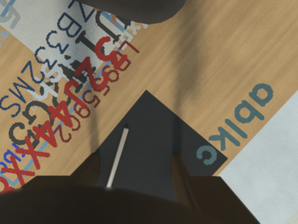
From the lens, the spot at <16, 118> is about 132 millimeters away.
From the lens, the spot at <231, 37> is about 120 millimeters away.
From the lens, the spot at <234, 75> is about 122 millimeters away.
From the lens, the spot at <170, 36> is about 122 millimeters away.
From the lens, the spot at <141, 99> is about 127 millimeters away.
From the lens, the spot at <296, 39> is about 119 millimeters away.
